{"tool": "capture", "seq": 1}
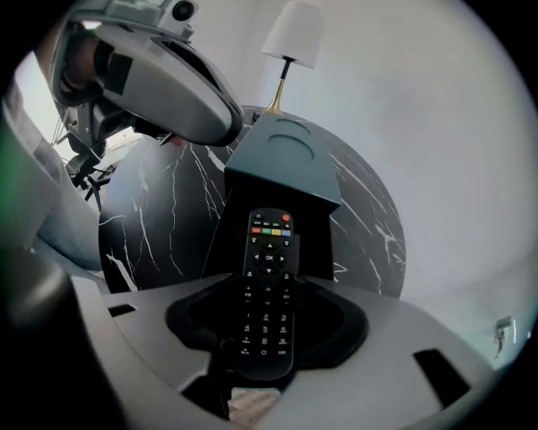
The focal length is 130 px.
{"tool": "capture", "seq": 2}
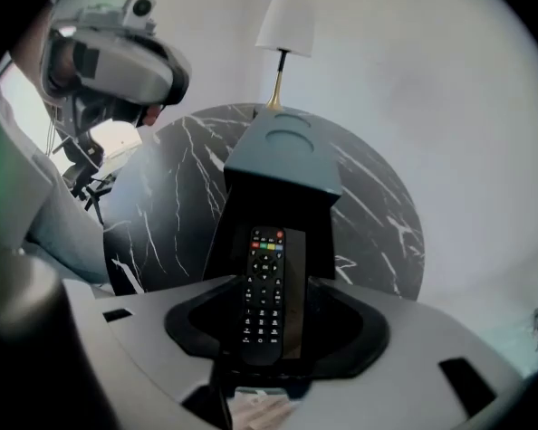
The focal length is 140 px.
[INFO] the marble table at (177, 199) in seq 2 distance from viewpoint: 20 cm
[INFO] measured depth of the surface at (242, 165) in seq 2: 15 cm
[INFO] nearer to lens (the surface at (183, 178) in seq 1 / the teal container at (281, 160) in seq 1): the teal container at (281, 160) in seq 1
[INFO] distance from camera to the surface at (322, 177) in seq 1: 17 cm
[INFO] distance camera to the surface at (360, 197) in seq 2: 26 cm
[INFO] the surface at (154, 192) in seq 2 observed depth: 20 cm
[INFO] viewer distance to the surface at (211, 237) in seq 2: 18 cm
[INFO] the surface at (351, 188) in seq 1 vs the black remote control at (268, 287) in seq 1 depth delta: 20 cm
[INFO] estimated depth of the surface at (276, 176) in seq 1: 14 cm
